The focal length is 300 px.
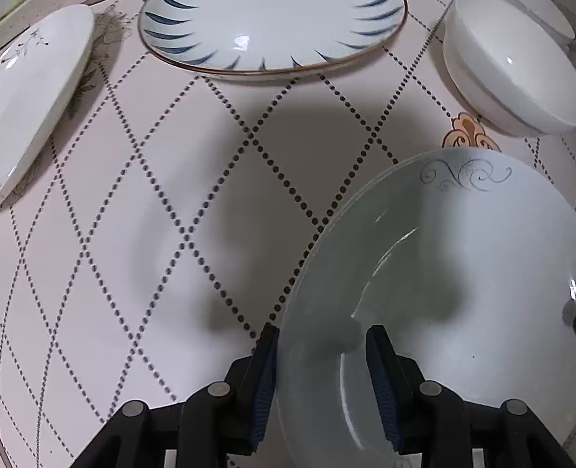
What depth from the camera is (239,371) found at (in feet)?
0.29

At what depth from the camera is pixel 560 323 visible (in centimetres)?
11.4

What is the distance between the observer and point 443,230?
127 mm

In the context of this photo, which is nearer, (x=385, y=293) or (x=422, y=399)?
(x=422, y=399)

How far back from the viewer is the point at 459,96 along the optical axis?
0.499 ft

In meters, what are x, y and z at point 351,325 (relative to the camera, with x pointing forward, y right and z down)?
(0.118, 0.027, 0.039)

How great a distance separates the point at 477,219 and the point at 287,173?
0.10m

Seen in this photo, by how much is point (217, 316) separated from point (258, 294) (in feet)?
0.07

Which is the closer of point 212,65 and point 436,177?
point 436,177

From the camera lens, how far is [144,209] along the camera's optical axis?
0.463 feet

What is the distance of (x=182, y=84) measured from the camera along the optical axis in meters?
0.15

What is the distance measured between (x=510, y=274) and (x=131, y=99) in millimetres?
245

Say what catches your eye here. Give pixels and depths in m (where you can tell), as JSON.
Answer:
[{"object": "white bowl", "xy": [512, 65]}, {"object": "blue-leaf plate", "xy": [272, 7], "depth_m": 0.165}, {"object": "round table", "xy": [104, 266], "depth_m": 0.137}, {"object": "white oval plate", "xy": [18, 113]}]

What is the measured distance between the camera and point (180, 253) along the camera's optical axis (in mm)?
137

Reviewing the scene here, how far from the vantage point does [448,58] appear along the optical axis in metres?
0.14

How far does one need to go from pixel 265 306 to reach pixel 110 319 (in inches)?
3.40

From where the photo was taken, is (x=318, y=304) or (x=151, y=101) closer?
(x=318, y=304)

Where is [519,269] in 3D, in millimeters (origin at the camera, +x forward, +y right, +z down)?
(124, 125, 17)
